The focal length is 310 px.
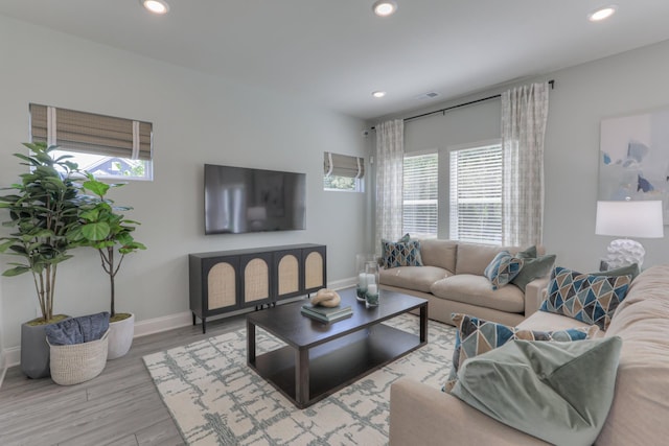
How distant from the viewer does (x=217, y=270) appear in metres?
3.21

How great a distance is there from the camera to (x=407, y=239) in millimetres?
4273

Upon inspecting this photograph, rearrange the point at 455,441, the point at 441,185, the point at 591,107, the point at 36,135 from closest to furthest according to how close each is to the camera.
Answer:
the point at 455,441 → the point at 36,135 → the point at 591,107 → the point at 441,185

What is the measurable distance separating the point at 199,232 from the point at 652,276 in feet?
12.5

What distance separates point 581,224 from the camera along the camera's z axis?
336cm

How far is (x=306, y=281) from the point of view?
3.97m

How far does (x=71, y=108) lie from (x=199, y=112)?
110cm

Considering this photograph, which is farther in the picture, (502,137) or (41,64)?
(502,137)

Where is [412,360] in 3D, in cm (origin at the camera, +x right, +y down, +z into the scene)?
(63, 112, 252)

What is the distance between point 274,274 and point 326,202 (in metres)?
1.56

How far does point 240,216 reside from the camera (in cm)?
369

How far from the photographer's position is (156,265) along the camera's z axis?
10.5ft

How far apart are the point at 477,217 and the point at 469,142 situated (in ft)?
3.31

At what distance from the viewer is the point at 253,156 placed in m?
3.90

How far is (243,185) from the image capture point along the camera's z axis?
12.1 ft

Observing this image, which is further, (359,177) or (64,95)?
(359,177)

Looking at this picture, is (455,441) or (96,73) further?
(96,73)

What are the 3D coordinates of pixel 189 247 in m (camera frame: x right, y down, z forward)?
(-1.59, 0.26, 3.41)

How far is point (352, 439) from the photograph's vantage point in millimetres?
1697

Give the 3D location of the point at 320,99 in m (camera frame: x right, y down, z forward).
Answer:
(-0.20, -1.70, 4.31)

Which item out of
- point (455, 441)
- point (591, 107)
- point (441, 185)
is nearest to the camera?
point (455, 441)

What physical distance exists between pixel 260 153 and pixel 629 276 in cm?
368

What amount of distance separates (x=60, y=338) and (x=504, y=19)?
13.5ft
